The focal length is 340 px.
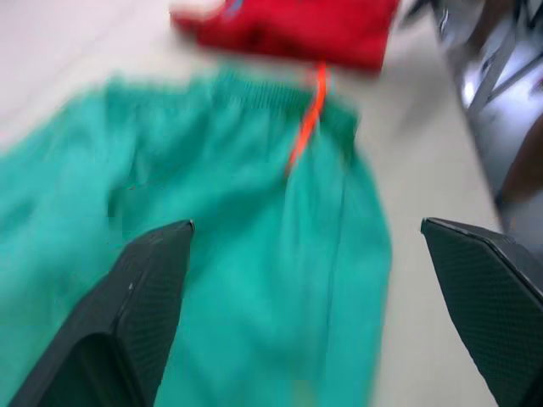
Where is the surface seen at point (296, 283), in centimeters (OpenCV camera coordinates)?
(1.3, 4.0, 16.5)

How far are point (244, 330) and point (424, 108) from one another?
0.229 meters

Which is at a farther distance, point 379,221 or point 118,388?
point 379,221

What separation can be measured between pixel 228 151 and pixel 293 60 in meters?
0.159

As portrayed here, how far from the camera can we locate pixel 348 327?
0.156 metres

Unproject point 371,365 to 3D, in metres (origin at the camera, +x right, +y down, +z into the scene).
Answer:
(0.044, 0.071, 0.145)

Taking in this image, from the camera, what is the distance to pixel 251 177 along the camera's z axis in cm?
20.5

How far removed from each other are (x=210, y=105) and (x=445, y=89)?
0.678 ft

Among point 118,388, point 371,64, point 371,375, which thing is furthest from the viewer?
point 371,64

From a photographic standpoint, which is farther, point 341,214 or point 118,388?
point 341,214

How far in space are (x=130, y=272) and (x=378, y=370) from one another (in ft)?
0.403

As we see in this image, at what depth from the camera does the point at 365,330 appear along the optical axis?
155mm

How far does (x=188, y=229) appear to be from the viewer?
9.9 cm

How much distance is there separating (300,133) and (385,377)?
0.158 metres

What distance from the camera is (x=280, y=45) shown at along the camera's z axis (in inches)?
12.97

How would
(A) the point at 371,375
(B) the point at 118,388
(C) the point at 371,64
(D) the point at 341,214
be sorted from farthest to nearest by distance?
(C) the point at 371,64 > (D) the point at 341,214 > (A) the point at 371,375 > (B) the point at 118,388

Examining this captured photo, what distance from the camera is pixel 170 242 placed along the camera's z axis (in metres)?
0.083

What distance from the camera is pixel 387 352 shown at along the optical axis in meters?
0.148

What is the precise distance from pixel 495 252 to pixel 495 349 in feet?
0.068

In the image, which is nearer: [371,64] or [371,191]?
[371,191]

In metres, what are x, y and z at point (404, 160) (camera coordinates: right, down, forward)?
(0.093, -0.030, 0.232)

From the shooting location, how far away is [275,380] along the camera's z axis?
14.2 cm

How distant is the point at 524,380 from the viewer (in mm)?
63
